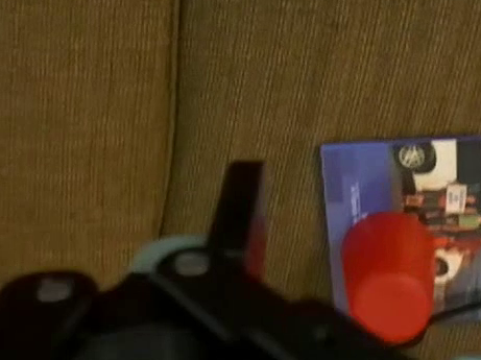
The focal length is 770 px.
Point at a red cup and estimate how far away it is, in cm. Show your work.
Pixel: (388, 241)
Endpoints: (344, 277), (432, 277)
Apparent size = 432 − 344 = 88 px
Real size ≈ 6.4 cm
Distance from the camera = focal length × real size / apparent size = 770 × 6.4 / 88 = 56.0 cm
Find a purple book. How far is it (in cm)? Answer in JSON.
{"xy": [445, 178], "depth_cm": 59.4}
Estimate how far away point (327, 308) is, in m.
0.098
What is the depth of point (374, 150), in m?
0.592
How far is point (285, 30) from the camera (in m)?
0.578
